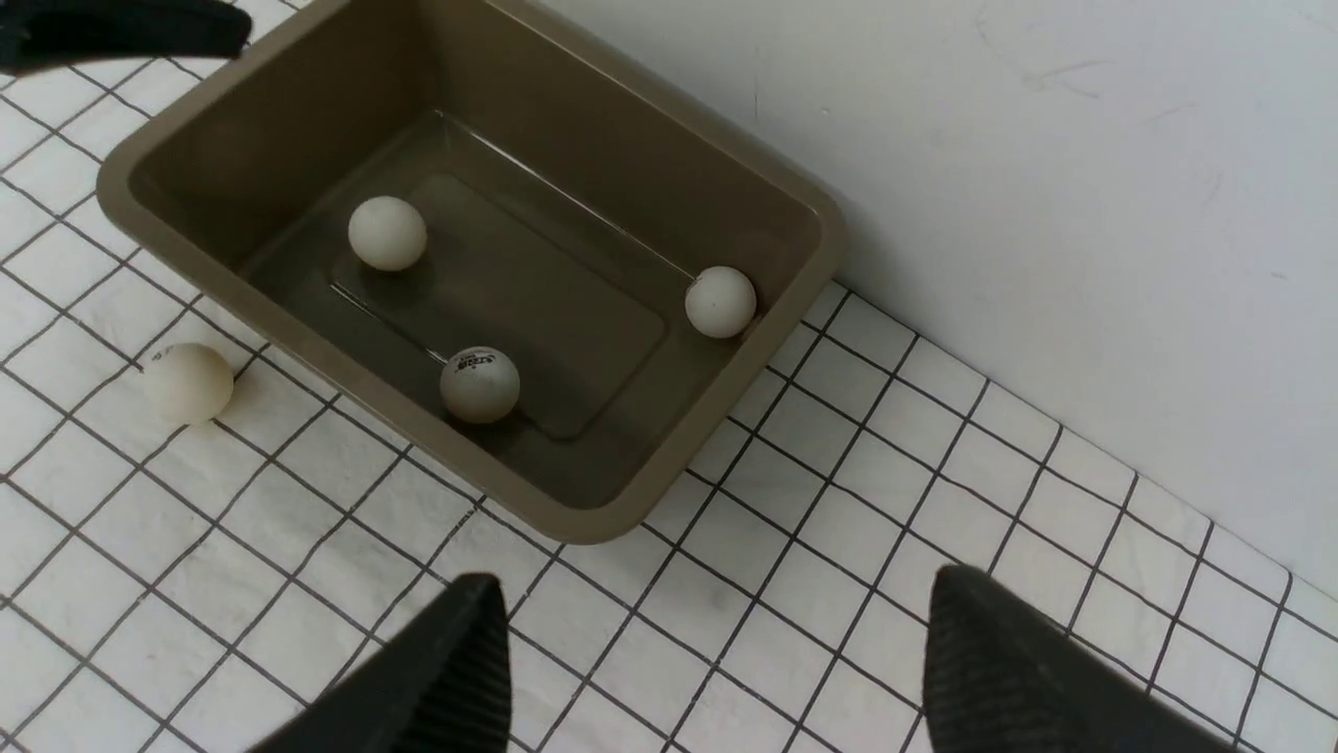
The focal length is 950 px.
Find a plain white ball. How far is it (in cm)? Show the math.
Position in the image: (388, 228)
Edge pixels: (387, 197), (387, 271)
Size in pixels = 271 − 197 = 74 px
Physical size ≈ 4.0 cm
Depth = focal length × physical size ÷ size in pixels = 950 × 4.0 ÷ 74 = 51.4 cm
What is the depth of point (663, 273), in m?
0.56
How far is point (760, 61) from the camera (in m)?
0.49
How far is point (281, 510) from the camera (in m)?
0.47
